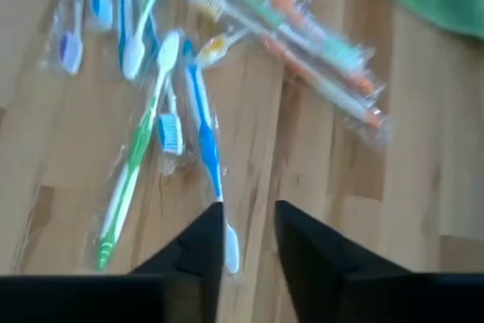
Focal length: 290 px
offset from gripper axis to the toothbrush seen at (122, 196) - 9 cm left and 5 cm down.
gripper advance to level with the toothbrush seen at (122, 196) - 10 cm.
